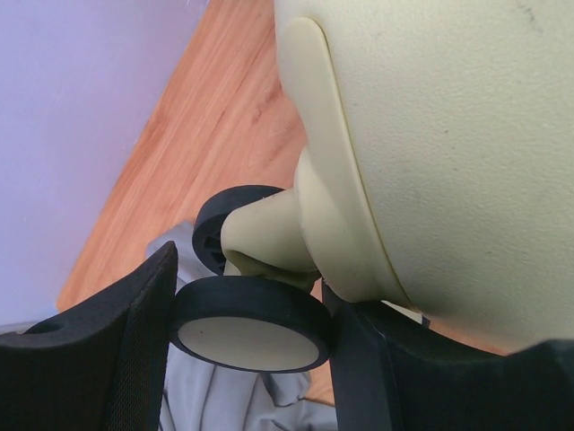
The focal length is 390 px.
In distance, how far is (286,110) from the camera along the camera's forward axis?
1.149ft

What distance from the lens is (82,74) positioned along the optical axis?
353 mm

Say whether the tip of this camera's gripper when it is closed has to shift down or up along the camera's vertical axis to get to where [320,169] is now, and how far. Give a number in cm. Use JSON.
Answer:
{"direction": "up", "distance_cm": 3.1}

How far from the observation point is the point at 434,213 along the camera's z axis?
84mm

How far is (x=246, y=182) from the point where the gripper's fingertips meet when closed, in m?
0.222

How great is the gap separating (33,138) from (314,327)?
358mm

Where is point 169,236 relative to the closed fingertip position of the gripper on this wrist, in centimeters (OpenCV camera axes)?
(-10.2, 0.0, 21.2)

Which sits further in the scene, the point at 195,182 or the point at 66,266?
the point at 66,266

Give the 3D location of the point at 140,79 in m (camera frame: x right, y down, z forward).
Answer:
(-0.155, -0.144, 0.400)

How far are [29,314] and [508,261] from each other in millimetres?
539

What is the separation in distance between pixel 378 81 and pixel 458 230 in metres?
0.035

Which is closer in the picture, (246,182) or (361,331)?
(361,331)

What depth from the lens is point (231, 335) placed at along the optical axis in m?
0.118

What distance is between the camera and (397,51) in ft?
0.245

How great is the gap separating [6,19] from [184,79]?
0.545ft

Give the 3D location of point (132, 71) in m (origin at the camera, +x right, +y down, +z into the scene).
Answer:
(-0.159, -0.148, 0.388)

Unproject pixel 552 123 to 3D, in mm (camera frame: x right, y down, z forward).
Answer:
(46, -16, 70)

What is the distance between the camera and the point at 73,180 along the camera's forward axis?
15.96 inches

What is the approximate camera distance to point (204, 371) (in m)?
0.303

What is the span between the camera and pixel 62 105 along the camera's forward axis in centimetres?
35.4

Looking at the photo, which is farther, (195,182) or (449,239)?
(195,182)

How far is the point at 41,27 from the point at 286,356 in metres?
0.340

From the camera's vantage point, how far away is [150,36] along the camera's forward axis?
1.255ft

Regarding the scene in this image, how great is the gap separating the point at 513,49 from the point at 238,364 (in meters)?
0.118

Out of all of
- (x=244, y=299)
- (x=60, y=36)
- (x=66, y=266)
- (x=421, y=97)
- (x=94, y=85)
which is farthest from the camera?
(x=66, y=266)

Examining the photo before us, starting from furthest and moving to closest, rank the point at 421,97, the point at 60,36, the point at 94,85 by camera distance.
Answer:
the point at 94,85
the point at 60,36
the point at 421,97

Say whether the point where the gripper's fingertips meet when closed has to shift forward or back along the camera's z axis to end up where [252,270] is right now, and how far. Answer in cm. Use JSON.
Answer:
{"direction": "back", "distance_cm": 2.2}
